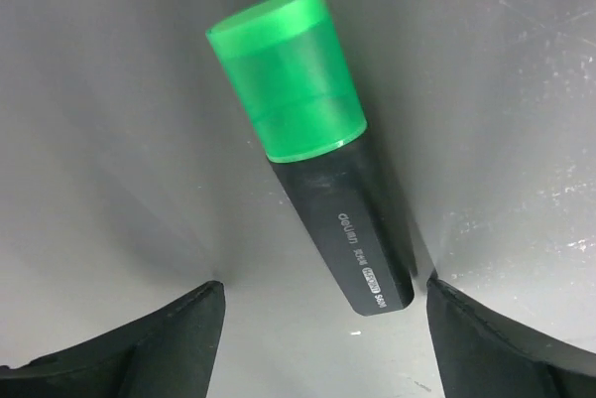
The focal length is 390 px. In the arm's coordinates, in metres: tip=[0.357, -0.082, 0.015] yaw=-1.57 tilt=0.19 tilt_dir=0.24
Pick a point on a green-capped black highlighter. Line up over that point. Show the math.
Green-capped black highlighter: pixel (278, 49)
Going straight down, the gripper lands at: (324, 284)
Offset right in the picture ~ -0.007 m
Offset up in the picture ~ 0.090 m
Picture right, in the arm's axes = (cos(yaw), sin(yaw)) = (cos(-1.57), sin(-1.57)) = (0.001, -1.000)
Picture up, in the arm's axes = (-sin(yaw), cos(yaw)) = (1.000, 0.001)
Move = offset right * picture right + offset up * picture up = -0.007 * (0.001, -1.000) + 0.090 * (1.000, 0.001) = (0.090, 0.007) m
Goal = tip + move = (0.357, -0.082) + (0.090, 0.007) = (0.447, -0.075) m
Length of the move = sqrt(0.090**2 + 0.007**2) = 0.090 m
Lined up to begin with (within 0.02 m)? 0.090 >= 0.02, so no
